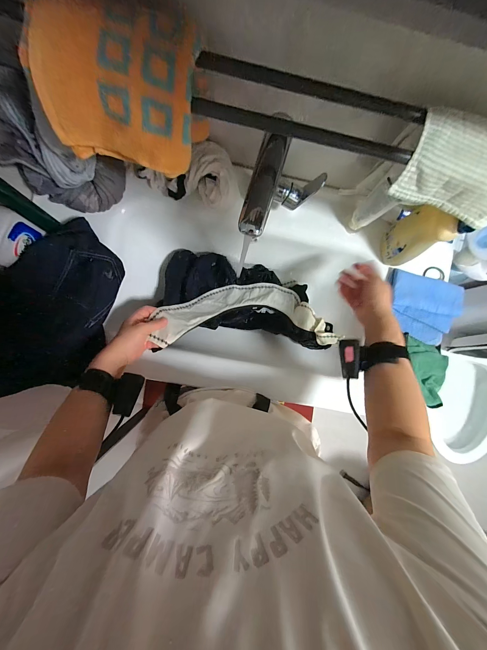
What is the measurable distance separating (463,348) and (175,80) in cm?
107.4

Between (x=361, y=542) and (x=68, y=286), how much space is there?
562mm

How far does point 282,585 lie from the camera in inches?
6.49

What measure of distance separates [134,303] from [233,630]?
0.576 m

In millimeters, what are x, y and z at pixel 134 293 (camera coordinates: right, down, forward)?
(-255, -70, 597)

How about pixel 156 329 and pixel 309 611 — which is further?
pixel 156 329

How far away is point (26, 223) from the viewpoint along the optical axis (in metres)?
0.434

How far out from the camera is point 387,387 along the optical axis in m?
0.384

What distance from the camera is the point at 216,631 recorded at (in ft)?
0.461

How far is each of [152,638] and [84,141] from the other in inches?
19.01

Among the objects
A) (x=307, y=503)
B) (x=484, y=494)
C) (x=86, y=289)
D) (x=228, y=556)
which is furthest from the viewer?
(x=484, y=494)

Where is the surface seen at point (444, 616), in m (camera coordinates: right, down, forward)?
(0.126, 0.184, 0.151)

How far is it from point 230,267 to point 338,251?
0.840ft

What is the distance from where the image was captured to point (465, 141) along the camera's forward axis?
314 mm

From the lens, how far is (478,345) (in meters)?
0.836

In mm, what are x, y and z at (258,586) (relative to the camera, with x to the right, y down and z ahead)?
(10, 180, 164)

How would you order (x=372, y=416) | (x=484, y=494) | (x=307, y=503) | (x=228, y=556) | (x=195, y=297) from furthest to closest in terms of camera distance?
(x=484, y=494) → (x=195, y=297) → (x=372, y=416) → (x=307, y=503) → (x=228, y=556)

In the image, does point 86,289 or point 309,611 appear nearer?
point 309,611

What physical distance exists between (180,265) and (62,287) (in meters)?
0.239

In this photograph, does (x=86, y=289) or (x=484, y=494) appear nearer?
(x=86, y=289)

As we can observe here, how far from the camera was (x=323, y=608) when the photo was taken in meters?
0.153

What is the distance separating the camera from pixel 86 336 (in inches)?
19.45

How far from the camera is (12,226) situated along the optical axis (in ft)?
1.337
